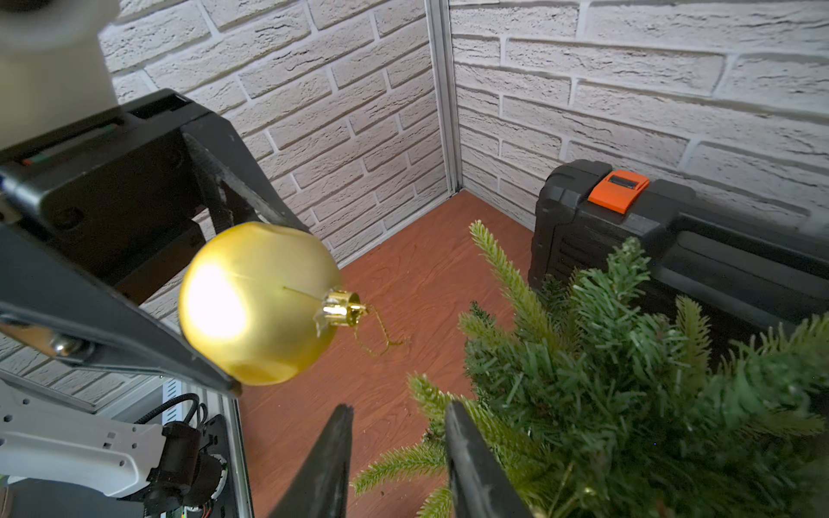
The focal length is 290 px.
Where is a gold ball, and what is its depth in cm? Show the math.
Position in the image: (260, 277)
Edge pixels: (181, 289), (318, 316)
Apparent span = sqrt((318 - 181)**2 + (316 - 289)**2) = 140 px
True span ~ 4.2 cm
Depth = focal length * true span / apparent span = 290 * 4.2 / 140 = 8.7 cm
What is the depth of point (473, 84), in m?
0.69
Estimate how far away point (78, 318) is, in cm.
8.2
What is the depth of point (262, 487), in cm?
46.5
